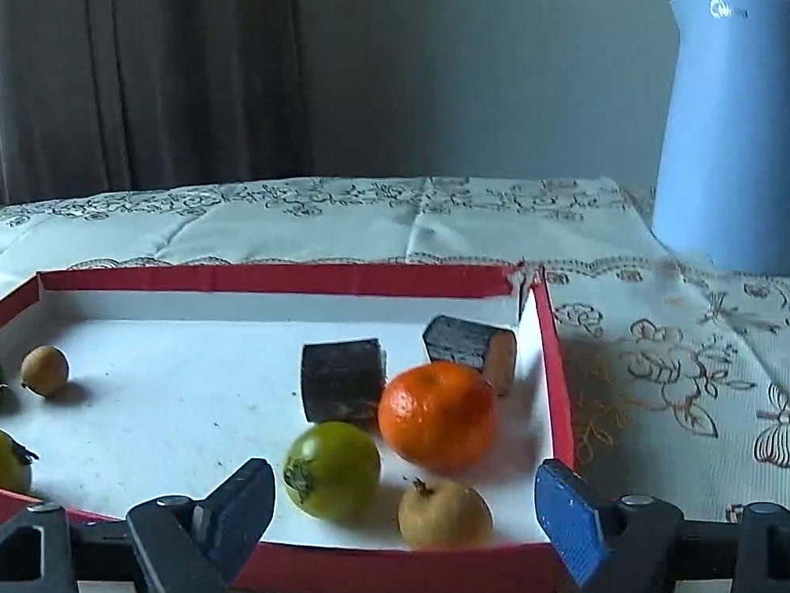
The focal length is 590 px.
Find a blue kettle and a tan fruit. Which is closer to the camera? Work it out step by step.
Blue kettle: at (745, 190), depth ≈ 37.5 cm
Tan fruit: at (439, 513), depth ≈ 17.2 cm
Compare the depths: 17.2 < 37.5
Closer to the camera: tan fruit
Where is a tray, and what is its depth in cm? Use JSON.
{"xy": [185, 361], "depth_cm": 29.4}
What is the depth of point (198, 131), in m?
1.123
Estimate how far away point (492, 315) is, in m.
0.313
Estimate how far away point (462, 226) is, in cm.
47.8
